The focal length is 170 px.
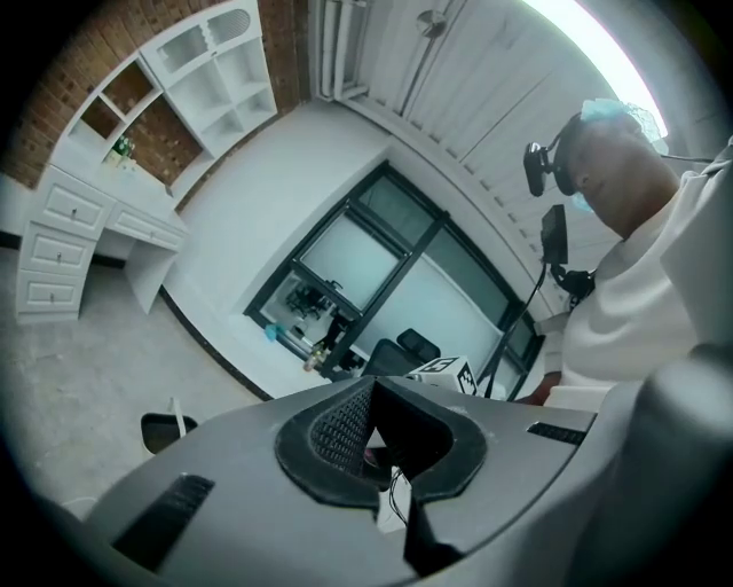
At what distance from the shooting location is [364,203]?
1.820 m

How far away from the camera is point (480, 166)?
1.324 metres

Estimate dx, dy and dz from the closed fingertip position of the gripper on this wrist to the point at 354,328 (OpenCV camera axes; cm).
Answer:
(-16.3, 26.9, 147.9)

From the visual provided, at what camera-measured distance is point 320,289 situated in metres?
1.565

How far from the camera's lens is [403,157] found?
1569 millimetres

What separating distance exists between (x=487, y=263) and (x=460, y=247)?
0.449m

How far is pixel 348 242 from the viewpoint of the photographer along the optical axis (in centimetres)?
170.2

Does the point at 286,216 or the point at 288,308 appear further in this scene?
the point at 288,308

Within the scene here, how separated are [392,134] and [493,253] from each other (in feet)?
6.052

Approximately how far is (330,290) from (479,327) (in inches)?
72.28

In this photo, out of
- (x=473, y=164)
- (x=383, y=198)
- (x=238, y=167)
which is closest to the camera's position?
(x=238, y=167)

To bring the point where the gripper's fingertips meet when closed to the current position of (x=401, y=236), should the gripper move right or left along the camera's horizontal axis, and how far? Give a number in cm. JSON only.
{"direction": "right", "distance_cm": 30.3}

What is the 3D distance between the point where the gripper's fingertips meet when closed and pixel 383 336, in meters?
1.663

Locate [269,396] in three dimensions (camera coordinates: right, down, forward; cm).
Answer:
(-80.6, 81.5, 114.5)

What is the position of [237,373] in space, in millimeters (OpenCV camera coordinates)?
(-1066, 634, 1111)

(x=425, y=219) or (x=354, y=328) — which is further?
(x=425, y=219)

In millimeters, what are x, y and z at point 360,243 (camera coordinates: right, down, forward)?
(-111, -514, 1722)

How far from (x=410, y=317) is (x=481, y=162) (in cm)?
174.5

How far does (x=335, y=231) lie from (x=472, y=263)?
1720 millimetres

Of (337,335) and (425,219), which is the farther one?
(425,219)

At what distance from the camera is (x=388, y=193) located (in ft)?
6.135

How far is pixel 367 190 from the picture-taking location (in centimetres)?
181.2

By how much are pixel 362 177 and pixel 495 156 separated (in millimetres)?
1306

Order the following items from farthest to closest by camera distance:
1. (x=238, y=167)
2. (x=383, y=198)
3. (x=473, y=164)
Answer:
(x=383, y=198), (x=473, y=164), (x=238, y=167)

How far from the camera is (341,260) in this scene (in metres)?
1.684

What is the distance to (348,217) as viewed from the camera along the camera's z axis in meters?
1.707

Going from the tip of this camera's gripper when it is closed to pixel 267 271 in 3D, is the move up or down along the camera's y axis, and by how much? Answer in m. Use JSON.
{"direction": "up", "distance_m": 0.246}
